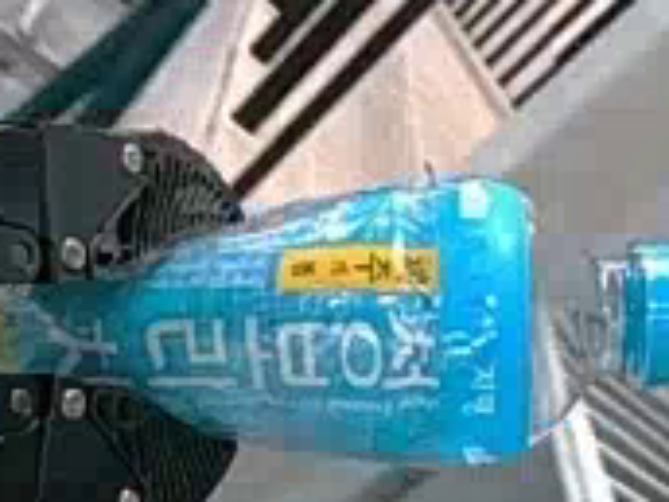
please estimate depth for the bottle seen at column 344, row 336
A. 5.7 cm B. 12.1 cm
B.
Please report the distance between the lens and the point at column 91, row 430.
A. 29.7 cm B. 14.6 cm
B.
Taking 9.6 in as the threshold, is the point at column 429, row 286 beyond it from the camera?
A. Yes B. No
B.
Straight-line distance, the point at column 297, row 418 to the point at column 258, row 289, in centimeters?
2.0 cm
